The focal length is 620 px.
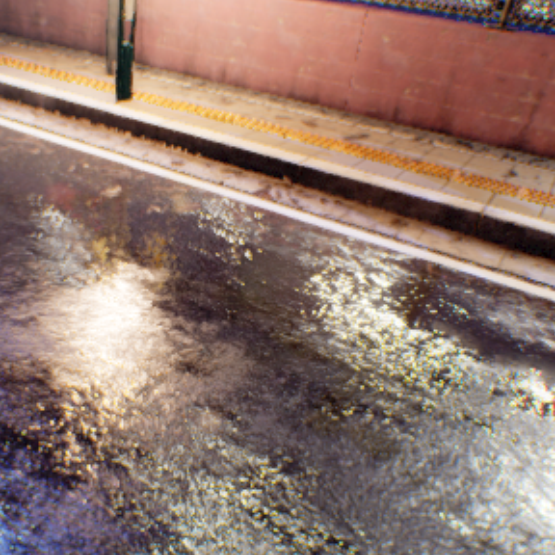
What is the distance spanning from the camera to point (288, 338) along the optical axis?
307 centimetres

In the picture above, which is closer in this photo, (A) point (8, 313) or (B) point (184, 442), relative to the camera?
(B) point (184, 442)

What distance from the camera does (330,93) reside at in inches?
264

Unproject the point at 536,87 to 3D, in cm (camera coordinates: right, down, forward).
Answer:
(225, -168, 594)

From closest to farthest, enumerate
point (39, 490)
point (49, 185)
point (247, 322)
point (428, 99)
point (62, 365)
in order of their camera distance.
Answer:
1. point (39, 490)
2. point (62, 365)
3. point (247, 322)
4. point (49, 185)
5. point (428, 99)

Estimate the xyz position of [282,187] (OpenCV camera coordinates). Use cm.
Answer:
(0, -71, 501)

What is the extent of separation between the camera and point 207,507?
203 centimetres

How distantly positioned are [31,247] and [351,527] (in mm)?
2381

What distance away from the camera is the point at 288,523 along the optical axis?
2048 mm

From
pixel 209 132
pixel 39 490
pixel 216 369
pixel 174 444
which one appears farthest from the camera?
pixel 209 132

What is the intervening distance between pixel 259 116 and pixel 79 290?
142 inches

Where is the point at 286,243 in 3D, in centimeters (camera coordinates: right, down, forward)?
(3, -22, 408)

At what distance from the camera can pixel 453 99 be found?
6247 mm

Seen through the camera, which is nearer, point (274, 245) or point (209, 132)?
point (274, 245)

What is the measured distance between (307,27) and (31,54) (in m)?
3.51

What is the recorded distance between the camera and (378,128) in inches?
253

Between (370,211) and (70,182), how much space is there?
89.6 inches

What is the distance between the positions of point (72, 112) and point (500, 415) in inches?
185

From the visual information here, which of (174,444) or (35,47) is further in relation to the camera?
(35,47)

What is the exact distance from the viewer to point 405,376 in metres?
2.95

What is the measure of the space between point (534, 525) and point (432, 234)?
8.58ft

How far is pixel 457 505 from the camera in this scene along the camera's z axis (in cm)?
228

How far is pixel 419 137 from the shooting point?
631 centimetres
